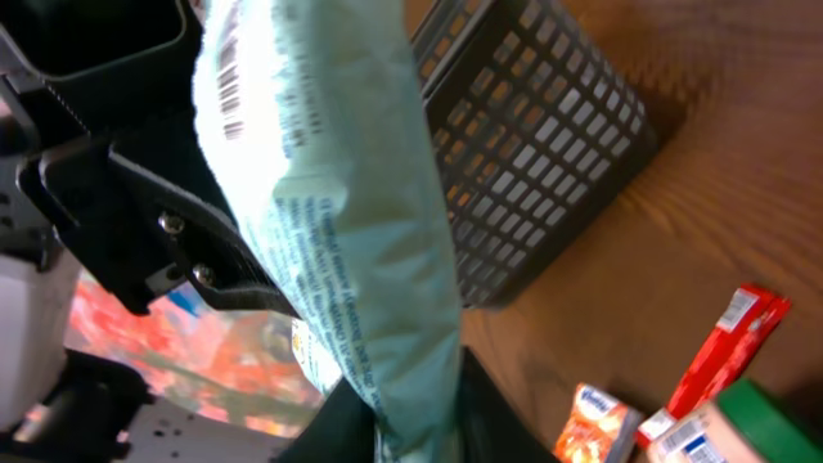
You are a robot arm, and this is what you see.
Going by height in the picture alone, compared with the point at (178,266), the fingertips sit lower.
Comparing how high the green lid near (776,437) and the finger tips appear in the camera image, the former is lower.
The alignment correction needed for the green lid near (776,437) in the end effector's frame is 8.2 inches to the right and 5.2 inches down.
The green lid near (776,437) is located 10.4 inches from the end effector's fingertips.
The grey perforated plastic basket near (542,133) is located 16.0 inches from the end effector's fingertips.
